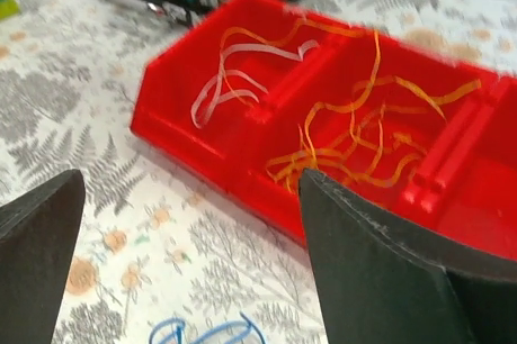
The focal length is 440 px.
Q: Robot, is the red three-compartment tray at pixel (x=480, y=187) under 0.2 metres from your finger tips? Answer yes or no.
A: no
